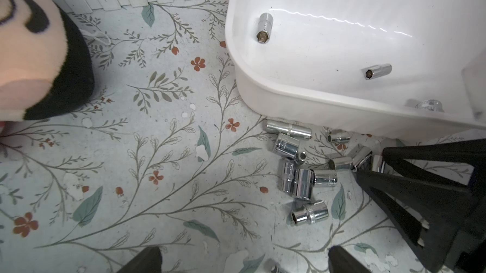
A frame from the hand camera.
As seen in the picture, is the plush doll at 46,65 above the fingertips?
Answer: yes
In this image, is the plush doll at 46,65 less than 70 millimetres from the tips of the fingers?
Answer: no
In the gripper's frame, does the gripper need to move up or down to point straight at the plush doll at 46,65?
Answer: up
